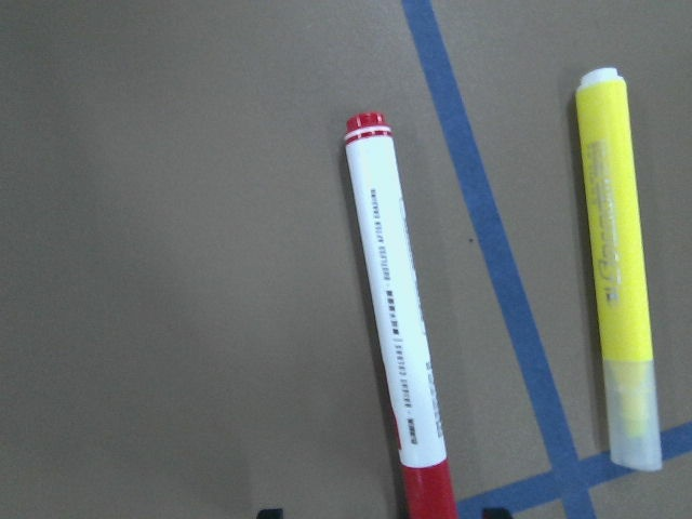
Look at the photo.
Quick check: how far is the surface at [24, 216] from the surface at [7, 158]? I need it in inches. Answer: Approximately 0.8 inches
At what distance from the camera does the surface at [266, 497] appear? I need it in inches. Answer: Approximately 6.4 inches
Give me the range from the camera to the surface at [535, 283]. I need it in inches. Answer: Approximately 6.6 inches
how far is it the surface at [266, 497] to the surface at [555, 79]
I need it in inches. Answer: Approximately 6.6 inches
Estimate the distance from the camera to the surface at [461, 503]. I need it in inches. Answer: Approximately 6.5 inches
From where this photo was taken, how far away is the surface at [633, 440]? I need it in inches. Answer: Approximately 6.1 inches
Give me the direct distance from the surface at [633, 440] to the surface at [535, 283]. I need it in inches. Answer: Approximately 2.2 inches
